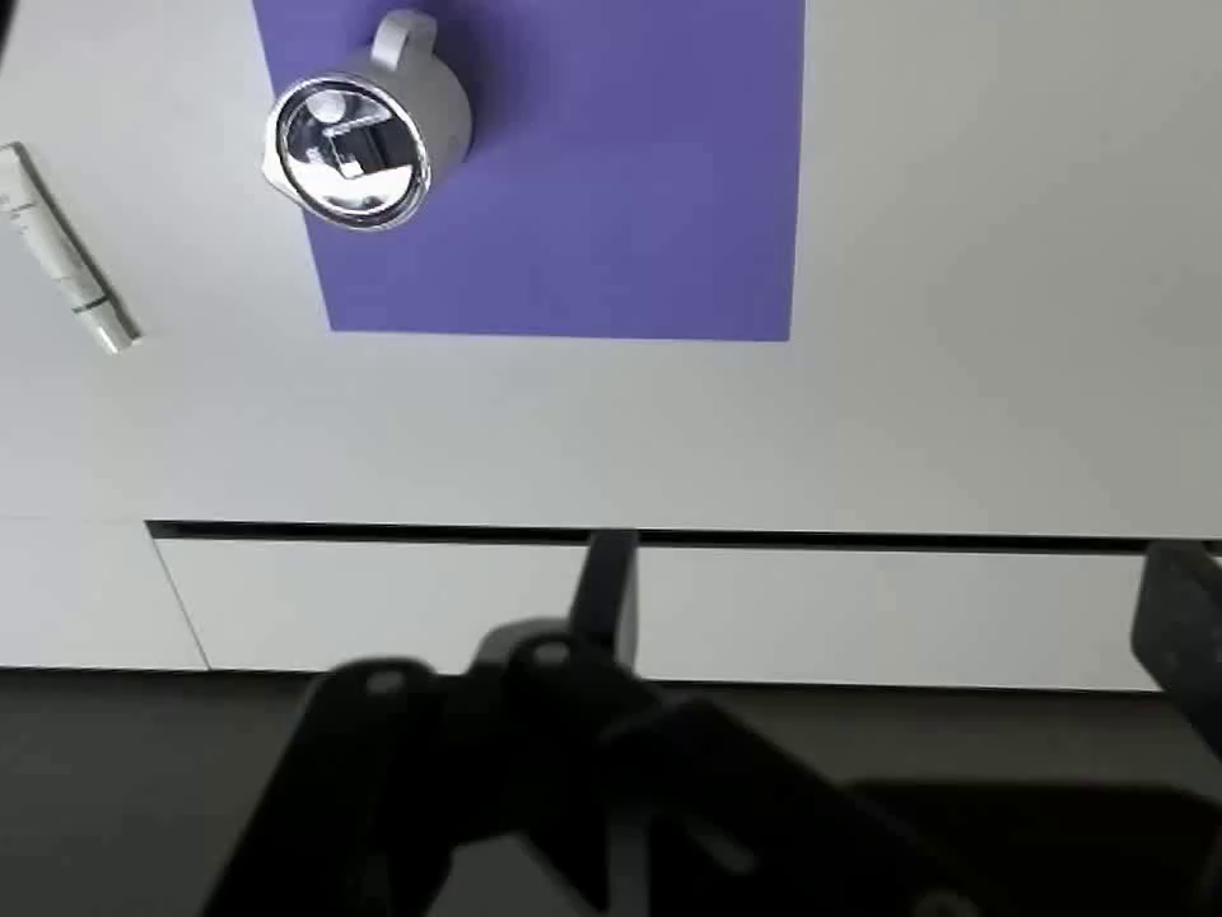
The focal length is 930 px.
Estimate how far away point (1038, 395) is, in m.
0.683
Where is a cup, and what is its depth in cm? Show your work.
Pixel: (444, 116)
Opposite edges: (287, 198), (455, 75)
Size in pixels = sqrt((455 - 287)^2 + (198 - 75)^2) = 208 px
True size ≈ 12.0 cm
Depth = focal length * true size / size in pixels = 930 * 12.0 / 208 = 53.7 cm
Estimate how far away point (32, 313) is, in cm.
67.2
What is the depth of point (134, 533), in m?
0.785
